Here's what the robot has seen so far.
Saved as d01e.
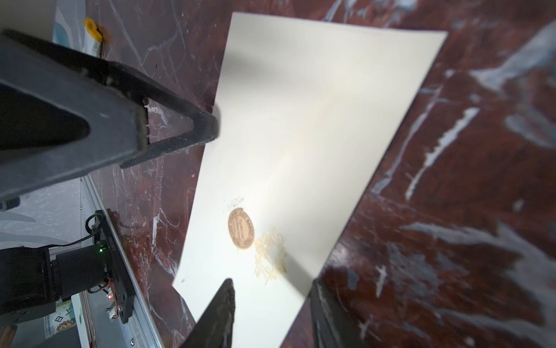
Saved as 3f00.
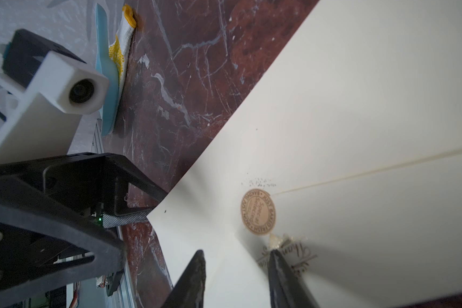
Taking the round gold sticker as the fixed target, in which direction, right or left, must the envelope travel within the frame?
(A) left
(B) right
(A)
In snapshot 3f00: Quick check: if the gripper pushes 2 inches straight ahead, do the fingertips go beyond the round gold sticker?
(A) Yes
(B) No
(A)
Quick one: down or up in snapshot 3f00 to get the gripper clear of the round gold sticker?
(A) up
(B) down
(B)
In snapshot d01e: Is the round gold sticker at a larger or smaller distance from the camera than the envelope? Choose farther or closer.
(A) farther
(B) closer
(A)
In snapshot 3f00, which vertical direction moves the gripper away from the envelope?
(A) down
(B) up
(A)
